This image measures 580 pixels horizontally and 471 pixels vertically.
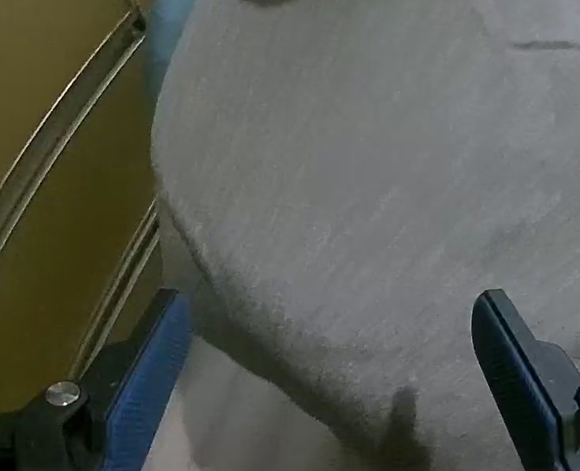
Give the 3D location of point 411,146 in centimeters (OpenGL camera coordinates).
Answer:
(5.7, 4.1, -21.8)

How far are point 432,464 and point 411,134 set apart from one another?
0.147 m

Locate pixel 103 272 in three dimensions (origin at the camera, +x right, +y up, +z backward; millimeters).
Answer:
(-229, -50, -568)

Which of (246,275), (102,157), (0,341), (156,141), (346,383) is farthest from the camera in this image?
(102,157)

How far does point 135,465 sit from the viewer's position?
76 mm

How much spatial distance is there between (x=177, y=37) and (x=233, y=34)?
4.1 centimetres

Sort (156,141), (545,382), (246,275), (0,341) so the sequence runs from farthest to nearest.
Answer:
(0,341), (156,141), (246,275), (545,382)

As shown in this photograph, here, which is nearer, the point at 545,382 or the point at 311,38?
the point at 545,382

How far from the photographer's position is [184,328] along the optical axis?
11.5 centimetres

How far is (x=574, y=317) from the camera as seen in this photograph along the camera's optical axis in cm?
17.0

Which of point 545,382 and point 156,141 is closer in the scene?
point 545,382

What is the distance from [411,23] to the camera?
0.822ft

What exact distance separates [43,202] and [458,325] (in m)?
0.421

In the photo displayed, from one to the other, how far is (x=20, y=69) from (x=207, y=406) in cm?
58.7

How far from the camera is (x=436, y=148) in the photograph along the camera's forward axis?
0.215 meters

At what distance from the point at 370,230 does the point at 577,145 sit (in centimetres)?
10.9

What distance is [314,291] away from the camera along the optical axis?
0.199 m

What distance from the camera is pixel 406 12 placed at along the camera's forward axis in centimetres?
25.5

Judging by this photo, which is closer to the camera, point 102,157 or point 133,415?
point 133,415

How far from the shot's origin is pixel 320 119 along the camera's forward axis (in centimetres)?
23.4

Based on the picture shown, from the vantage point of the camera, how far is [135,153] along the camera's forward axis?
549mm

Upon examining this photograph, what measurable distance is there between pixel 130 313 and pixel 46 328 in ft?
0.481

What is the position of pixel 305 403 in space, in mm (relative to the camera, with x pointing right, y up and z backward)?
(5, -70, -194)
